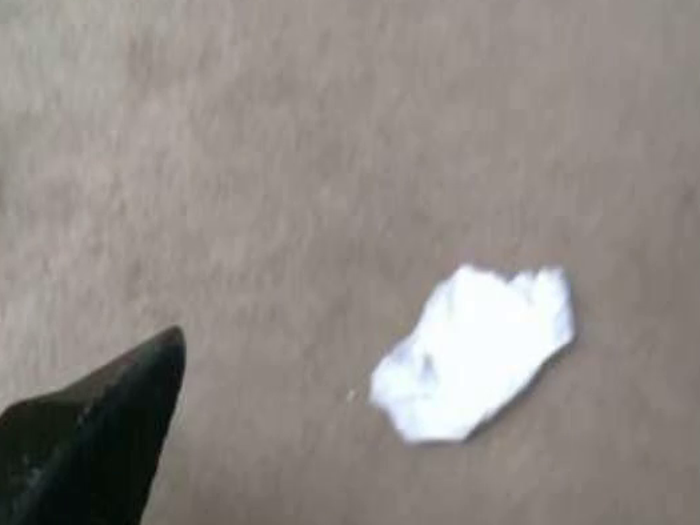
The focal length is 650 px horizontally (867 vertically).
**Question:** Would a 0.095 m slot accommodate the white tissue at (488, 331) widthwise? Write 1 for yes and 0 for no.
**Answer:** 1

